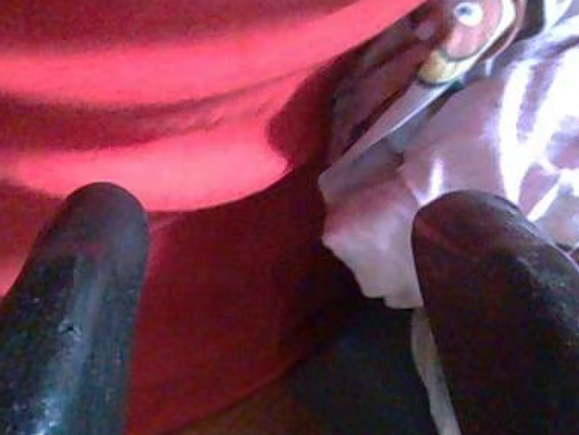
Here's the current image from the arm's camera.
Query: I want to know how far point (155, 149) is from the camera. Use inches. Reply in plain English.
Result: The depth of point (155, 149) is 9.9 inches.
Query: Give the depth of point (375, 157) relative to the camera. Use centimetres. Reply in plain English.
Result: The distance between the lens and point (375, 157) is 35.1 centimetres.
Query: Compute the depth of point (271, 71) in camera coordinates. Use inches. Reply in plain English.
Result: The camera is separated from point (271, 71) by 9.8 inches.
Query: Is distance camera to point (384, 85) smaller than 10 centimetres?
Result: no
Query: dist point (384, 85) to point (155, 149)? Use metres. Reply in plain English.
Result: Point (155, 149) lies at a distance from point (384, 85) of about 0.134 metres.
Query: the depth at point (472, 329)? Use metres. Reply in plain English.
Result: The z-distance from the camera to point (472, 329) is 0.088 metres.
